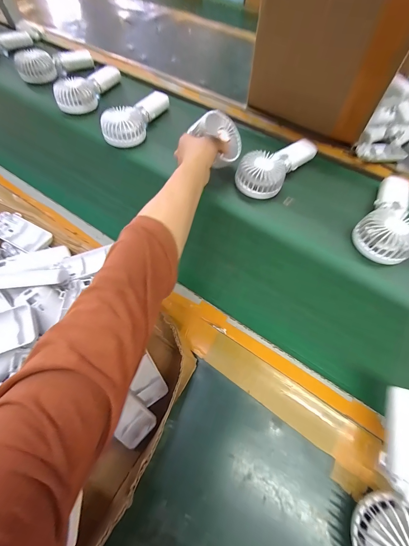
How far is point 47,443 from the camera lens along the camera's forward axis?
0.138m

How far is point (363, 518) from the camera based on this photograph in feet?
0.769

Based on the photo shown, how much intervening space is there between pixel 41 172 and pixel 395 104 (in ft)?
2.378

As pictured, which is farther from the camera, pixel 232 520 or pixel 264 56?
pixel 264 56

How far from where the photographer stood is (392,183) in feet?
1.429

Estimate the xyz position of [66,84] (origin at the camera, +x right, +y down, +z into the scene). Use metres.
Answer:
(-0.303, -0.414, 0.542)

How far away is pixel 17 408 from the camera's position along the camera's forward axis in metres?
0.143

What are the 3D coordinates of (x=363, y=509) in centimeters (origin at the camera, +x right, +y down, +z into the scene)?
(15.7, 23.3, 24.0)

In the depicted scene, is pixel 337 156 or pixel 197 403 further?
pixel 337 156

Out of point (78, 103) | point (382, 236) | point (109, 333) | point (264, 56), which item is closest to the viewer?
point (109, 333)

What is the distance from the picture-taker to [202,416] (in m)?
0.301

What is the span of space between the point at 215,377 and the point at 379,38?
1.846 feet

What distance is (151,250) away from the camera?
0.797 feet

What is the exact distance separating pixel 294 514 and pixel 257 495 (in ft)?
0.129

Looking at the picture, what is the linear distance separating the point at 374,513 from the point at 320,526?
5.6cm

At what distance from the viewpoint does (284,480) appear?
0.877 feet

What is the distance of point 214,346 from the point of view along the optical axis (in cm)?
32.9

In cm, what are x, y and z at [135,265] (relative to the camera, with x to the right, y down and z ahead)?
(-6.4, -0.7, 23.0)

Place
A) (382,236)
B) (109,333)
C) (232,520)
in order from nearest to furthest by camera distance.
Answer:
(109,333) → (232,520) → (382,236)

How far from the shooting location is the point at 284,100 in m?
0.525

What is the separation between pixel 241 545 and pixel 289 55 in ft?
2.424

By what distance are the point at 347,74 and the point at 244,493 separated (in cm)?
64.6
